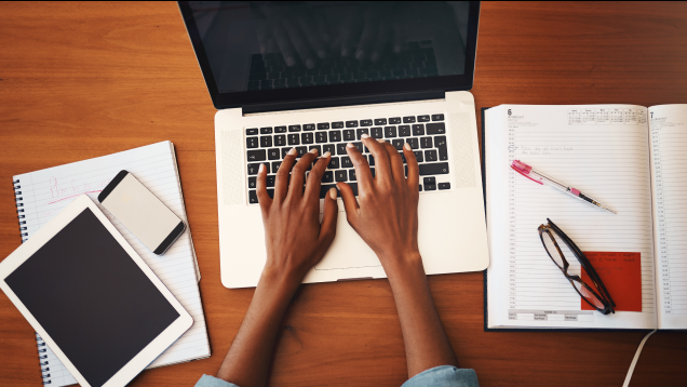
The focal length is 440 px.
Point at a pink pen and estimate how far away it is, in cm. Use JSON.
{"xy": [554, 184], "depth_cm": 56.7}
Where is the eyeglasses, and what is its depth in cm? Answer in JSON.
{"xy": [577, 282], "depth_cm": 55.6}
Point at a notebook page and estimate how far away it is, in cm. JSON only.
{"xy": [528, 204], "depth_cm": 57.4}
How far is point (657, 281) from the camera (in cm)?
55.9
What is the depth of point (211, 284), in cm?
59.2
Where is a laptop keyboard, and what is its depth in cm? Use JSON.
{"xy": [336, 144], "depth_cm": 59.7}
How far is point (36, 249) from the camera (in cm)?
59.4
